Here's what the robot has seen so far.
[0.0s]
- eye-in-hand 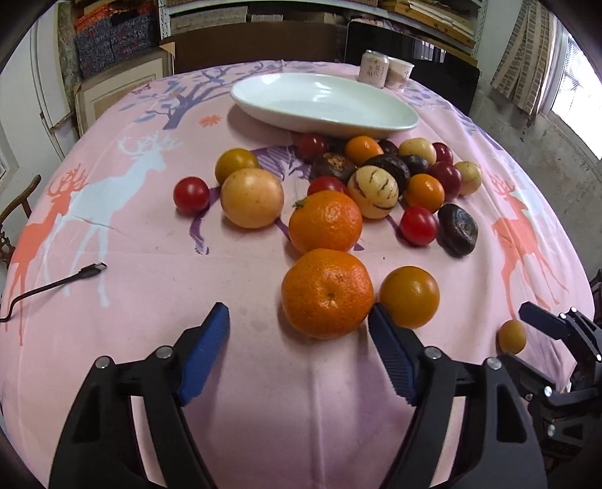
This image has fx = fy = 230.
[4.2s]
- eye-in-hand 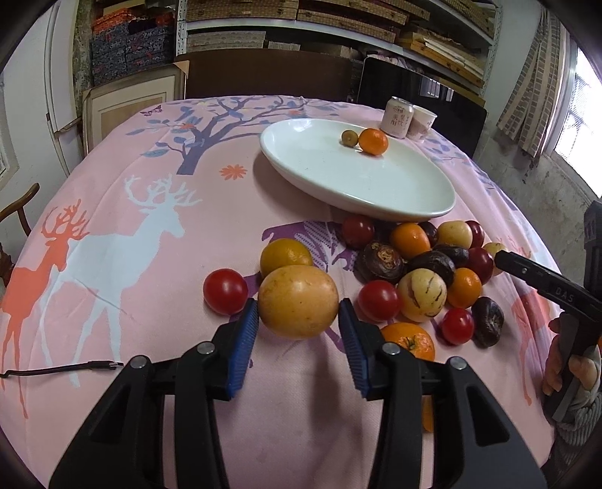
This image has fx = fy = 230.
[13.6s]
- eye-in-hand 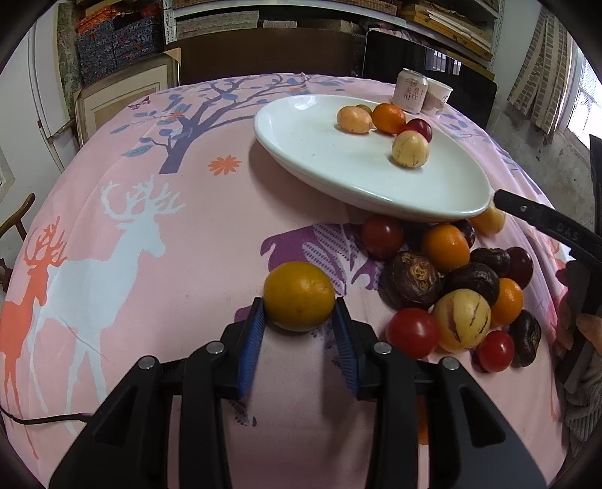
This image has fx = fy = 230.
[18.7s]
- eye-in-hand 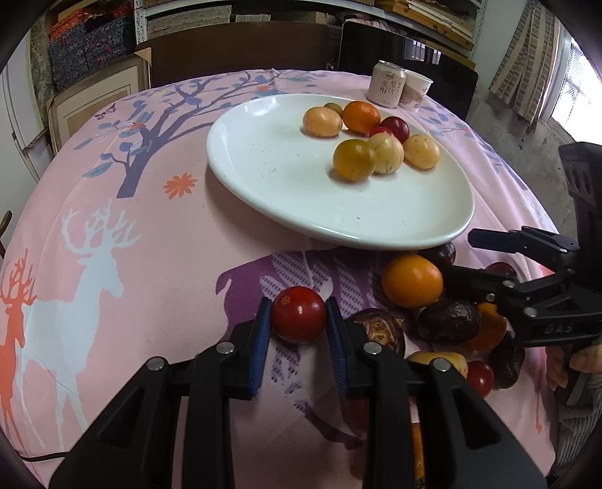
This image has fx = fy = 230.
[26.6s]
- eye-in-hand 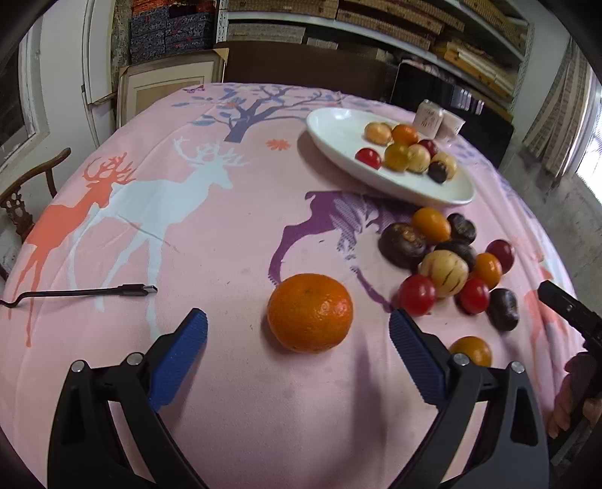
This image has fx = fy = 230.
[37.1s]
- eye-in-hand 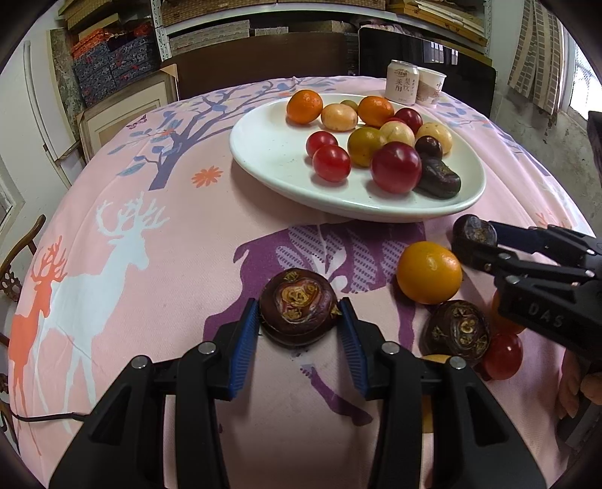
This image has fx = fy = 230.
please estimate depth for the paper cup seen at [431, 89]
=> 0.328m
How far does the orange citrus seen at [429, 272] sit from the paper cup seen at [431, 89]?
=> 0.449m
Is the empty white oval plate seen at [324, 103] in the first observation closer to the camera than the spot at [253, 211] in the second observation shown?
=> No
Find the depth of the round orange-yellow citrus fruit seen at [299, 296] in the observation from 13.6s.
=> 0.104m
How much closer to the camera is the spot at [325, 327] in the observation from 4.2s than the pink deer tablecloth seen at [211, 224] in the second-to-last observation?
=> 0.060m
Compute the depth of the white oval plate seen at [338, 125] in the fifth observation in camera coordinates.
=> 0.328m
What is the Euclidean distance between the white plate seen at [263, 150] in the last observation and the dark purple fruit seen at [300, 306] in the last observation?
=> 0.166m
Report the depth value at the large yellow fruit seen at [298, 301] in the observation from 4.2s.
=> 0.108m
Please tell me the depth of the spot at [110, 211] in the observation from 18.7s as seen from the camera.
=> 0.161m
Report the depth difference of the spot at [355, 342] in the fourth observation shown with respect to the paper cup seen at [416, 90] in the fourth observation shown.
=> -0.253m
